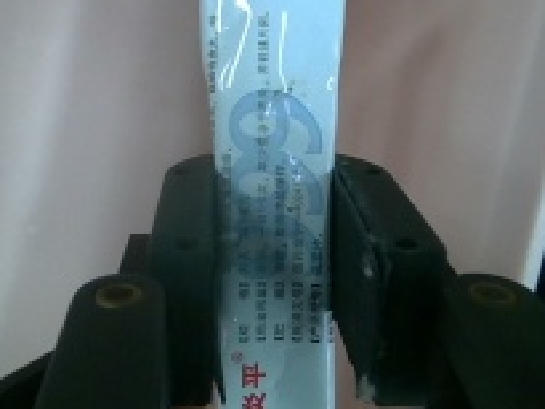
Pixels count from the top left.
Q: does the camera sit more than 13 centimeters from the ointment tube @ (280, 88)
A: No
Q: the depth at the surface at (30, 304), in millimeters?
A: 187 millimeters
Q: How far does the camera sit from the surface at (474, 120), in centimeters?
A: 12.2 centimeters
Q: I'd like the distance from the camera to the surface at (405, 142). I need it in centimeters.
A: 14.3 centimeters
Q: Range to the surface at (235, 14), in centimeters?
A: 9.1 centimeters
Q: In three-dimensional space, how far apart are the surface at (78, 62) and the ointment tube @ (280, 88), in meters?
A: 0.117 meters
